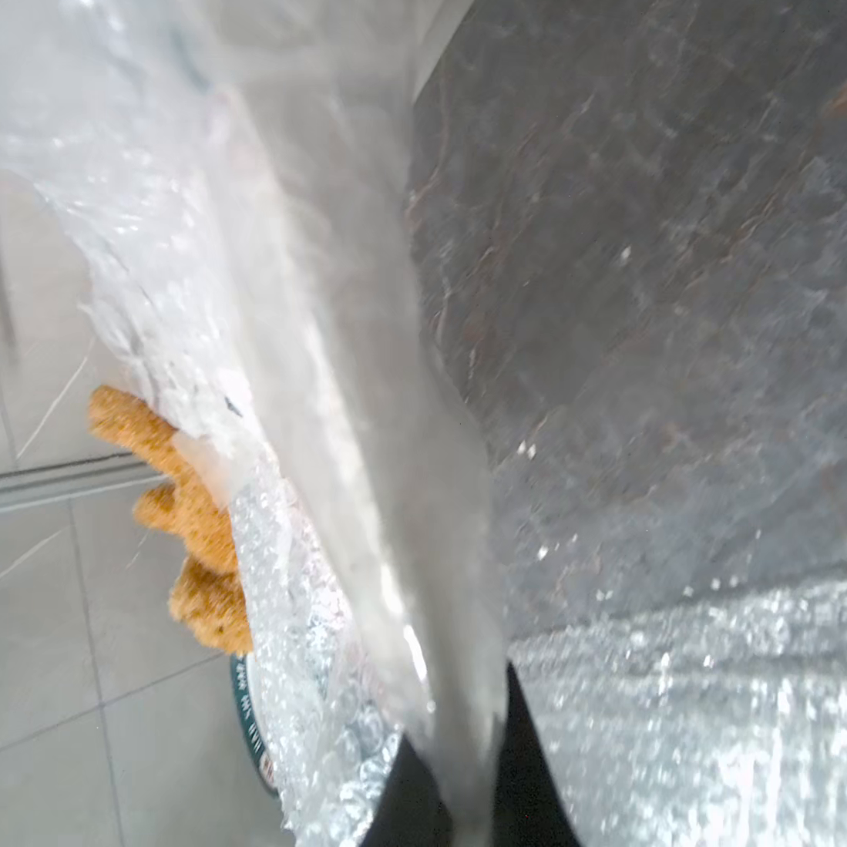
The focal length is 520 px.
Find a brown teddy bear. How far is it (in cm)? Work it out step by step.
Position in the image: (175, 508)
Edge pixels: (123, 392), (238, 653)
Apparent size = √((238 - 123)² + (653 - 392)²) = 285 px
True size ≈ 27.7 cm
Depth = focal length × true size / apparent size = 520 × 27.7 / 285 = 50.5 cm
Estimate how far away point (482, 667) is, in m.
0.07
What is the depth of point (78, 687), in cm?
66.4
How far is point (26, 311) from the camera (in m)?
0.43
